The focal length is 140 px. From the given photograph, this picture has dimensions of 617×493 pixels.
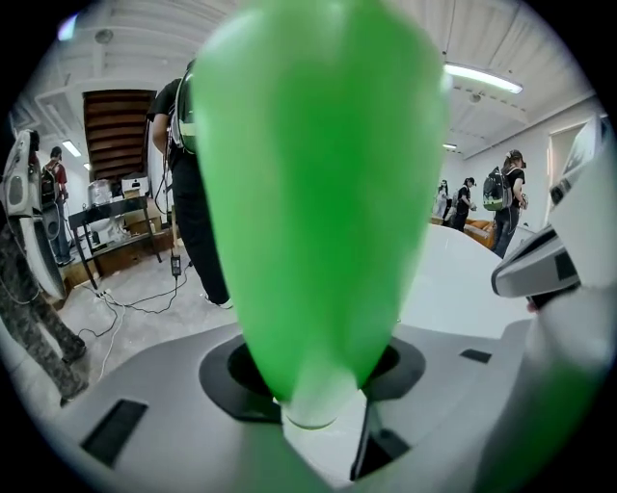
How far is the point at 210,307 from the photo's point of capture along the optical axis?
86.6 cm

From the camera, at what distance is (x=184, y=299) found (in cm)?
88.0

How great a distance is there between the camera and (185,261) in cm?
138.1

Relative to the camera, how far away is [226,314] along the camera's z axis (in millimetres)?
836

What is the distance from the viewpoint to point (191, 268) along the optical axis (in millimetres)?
1290

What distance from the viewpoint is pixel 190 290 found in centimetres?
98.8

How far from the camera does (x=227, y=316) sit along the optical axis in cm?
82.6
